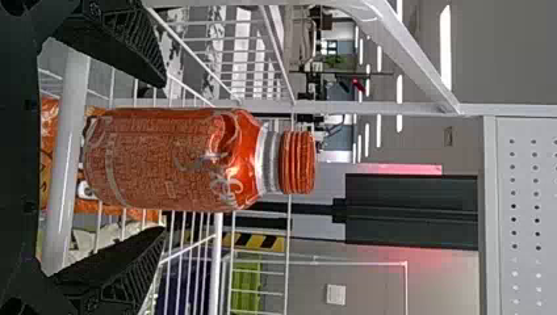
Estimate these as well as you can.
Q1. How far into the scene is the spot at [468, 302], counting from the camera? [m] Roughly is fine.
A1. Maybe 1.75 m.

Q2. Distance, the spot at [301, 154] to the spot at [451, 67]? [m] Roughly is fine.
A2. My estimate is 4.41 m.

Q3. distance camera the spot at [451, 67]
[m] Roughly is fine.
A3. The spot at [451, 67] sits about 3.74 m away.

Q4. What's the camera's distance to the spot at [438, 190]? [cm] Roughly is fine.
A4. Roughly 124 cm from the viewpoint.

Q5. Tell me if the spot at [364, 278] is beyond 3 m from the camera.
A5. no

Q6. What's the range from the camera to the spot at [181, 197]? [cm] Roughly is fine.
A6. Maybe 15 cm.

